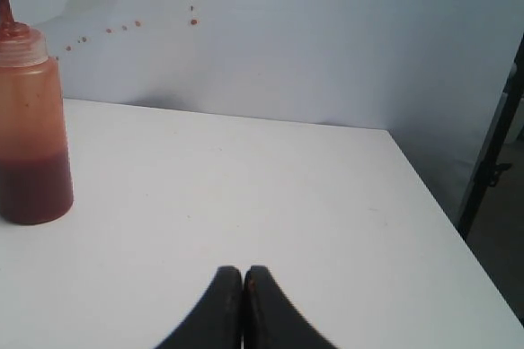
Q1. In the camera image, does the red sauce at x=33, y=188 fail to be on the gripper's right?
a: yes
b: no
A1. a: yes

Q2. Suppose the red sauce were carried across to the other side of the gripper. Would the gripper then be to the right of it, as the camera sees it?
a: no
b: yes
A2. a: no

